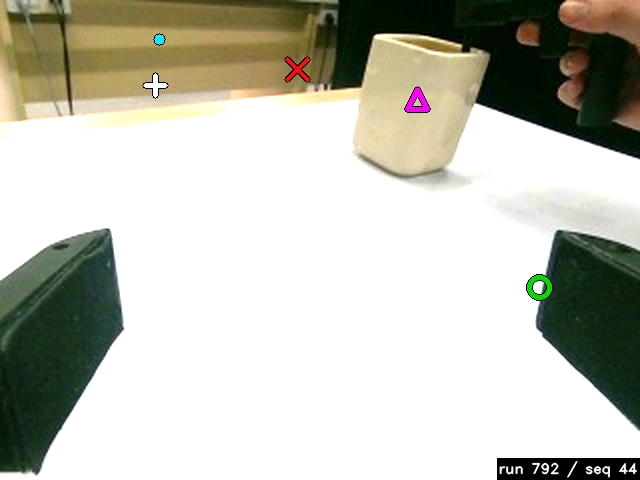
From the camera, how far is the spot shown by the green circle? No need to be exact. Around 1ft
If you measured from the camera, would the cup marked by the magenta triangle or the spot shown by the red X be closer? The cup marked by the magenta triangle
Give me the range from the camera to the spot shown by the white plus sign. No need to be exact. Around 5ft
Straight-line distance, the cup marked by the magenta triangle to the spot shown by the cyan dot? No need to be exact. Around 5ft
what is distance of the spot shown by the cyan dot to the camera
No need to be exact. Around 5ft
